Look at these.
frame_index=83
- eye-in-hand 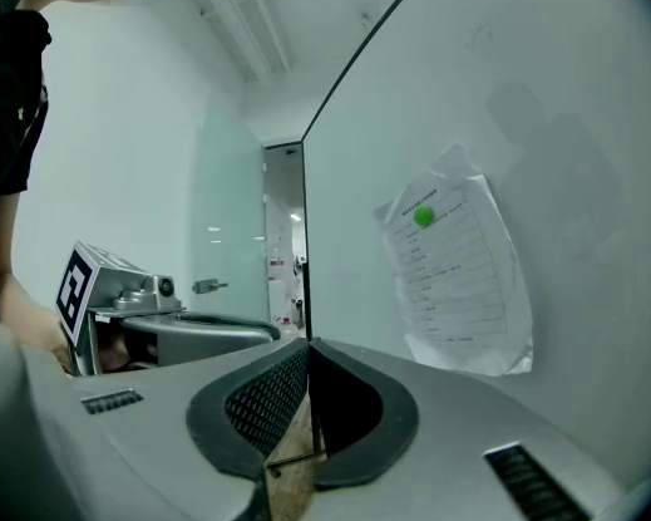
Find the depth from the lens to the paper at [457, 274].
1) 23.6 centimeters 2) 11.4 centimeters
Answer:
1
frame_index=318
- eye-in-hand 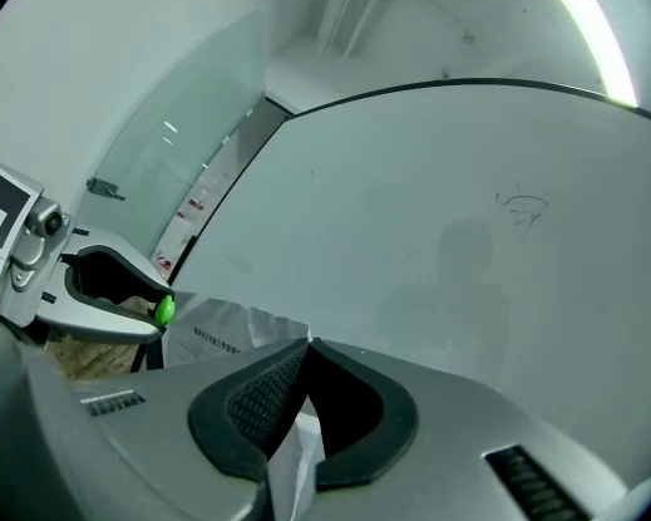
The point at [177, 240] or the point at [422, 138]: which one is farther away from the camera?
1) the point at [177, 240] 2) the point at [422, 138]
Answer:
1
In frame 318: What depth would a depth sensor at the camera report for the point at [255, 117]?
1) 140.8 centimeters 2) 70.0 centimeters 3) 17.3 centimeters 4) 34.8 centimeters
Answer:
1
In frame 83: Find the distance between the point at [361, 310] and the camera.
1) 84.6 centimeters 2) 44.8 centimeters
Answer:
2
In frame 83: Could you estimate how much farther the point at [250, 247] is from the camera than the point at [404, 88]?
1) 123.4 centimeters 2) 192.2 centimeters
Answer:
1
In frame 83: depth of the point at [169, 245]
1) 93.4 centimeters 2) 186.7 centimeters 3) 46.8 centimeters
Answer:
1
